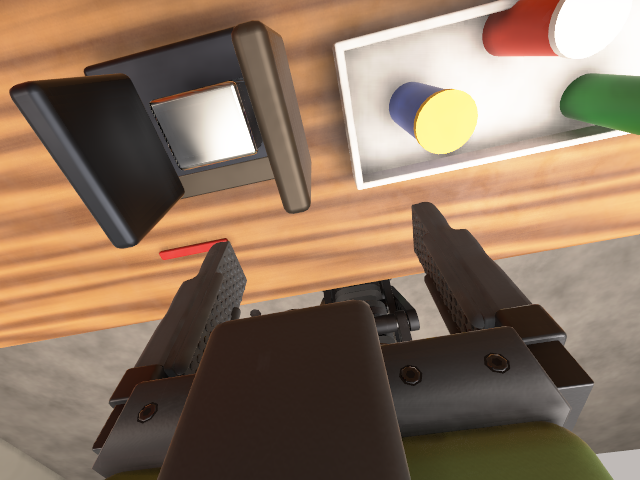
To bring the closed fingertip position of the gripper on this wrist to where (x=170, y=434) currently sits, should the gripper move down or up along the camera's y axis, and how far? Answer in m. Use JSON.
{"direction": "down", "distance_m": 0.039}

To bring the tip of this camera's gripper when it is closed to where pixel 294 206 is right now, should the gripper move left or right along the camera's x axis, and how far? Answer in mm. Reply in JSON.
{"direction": "left", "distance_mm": 23}

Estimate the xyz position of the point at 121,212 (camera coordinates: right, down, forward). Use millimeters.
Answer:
(-174, -24, 260)

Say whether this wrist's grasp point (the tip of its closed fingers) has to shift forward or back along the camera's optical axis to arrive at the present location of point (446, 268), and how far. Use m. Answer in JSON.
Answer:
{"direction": "back", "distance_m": 0.054}

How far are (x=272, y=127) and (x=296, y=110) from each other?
0.274 feet

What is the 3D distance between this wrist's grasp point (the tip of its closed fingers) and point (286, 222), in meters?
0.364

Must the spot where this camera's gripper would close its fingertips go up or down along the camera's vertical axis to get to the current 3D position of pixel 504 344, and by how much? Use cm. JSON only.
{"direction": "down", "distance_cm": 2.0}

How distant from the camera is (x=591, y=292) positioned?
1.697 m

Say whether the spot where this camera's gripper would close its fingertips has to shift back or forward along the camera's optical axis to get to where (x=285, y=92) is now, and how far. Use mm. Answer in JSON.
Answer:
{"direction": "forward", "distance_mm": 68}

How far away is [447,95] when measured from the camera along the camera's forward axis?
0.278 m

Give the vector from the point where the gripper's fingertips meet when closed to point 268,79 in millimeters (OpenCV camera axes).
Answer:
(-37, -112, 45)

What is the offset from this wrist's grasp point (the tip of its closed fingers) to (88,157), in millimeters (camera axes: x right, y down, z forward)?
(-185, -68, 78)

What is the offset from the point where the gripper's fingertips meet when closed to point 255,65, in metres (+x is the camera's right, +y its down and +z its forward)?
(-0.045, -0.119, 0.040)

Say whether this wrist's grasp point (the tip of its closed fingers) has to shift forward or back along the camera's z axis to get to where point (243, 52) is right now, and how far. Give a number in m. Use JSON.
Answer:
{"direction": "forward", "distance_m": 0.036}

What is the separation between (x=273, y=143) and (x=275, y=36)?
0.284ft

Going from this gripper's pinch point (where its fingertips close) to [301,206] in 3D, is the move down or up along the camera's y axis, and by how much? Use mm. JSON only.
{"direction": "up", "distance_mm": 31}

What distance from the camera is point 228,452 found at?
3.7 centimetres

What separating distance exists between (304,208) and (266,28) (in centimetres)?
12.9

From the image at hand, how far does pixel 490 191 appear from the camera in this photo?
0.492 m

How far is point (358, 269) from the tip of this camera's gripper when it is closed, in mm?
424
